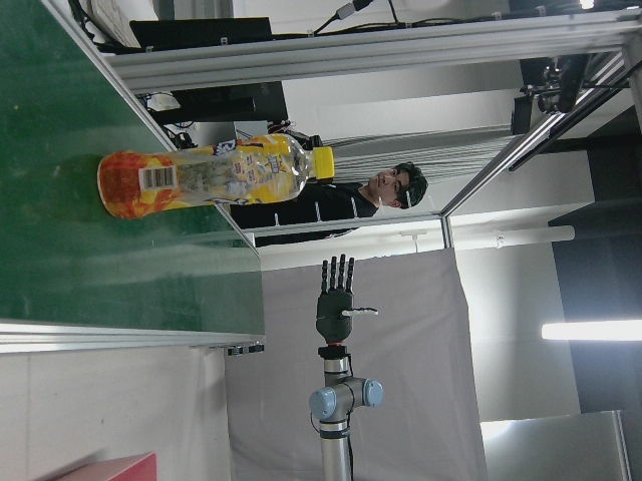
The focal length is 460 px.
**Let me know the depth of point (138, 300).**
50.5 centimetres

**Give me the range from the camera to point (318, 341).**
179.8 centimetres

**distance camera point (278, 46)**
63.9 centimetres

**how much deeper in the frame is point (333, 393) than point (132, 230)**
77.2 centimetres

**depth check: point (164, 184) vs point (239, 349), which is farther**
point (239, 349)

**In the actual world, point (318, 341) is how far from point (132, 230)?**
137.5 centimetres

